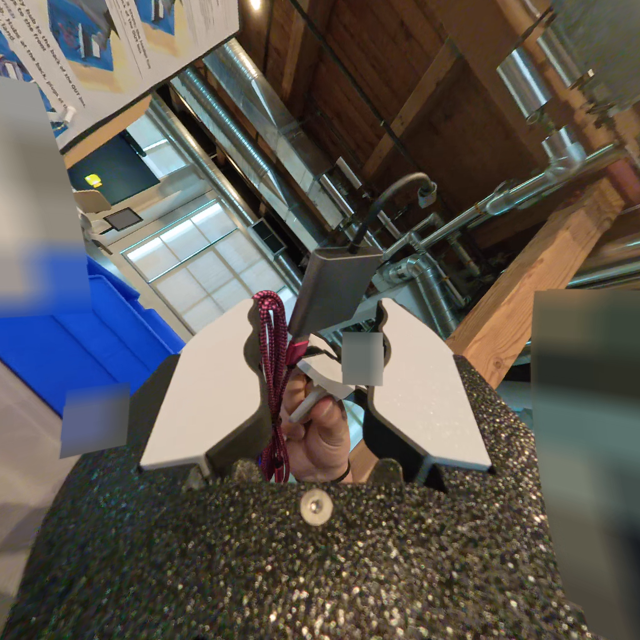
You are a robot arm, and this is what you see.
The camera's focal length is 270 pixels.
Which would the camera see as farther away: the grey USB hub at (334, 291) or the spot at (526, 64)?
the spot at (526, 64)
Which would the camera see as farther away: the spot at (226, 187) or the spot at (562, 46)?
the spot at (226, 187)
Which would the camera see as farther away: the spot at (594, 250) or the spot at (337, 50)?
the spot at (337, 50)
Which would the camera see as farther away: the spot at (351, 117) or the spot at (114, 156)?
the spot at (114, 156)
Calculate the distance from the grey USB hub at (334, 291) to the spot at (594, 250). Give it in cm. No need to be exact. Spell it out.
one hundred seventy-nine centimetres
